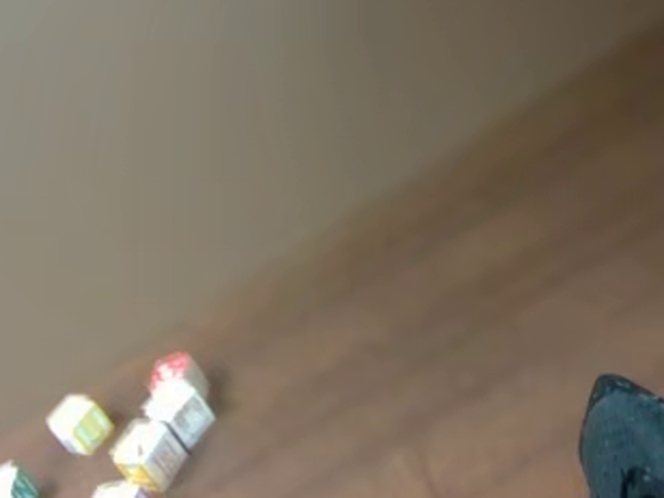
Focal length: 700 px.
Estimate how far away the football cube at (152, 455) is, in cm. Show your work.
Real size ≈ 4.1 cm
Edges: (123, 436), (175, 471)
Size in pixels = √((175 - 123)² + (471 - 436)²) = 63 px
Depth = focal length · real size / size in pixels = 700 · 4.1 / 63 = 45.6 cm
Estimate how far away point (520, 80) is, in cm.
66.1
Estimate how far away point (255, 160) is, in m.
0.636
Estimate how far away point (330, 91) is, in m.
0.633
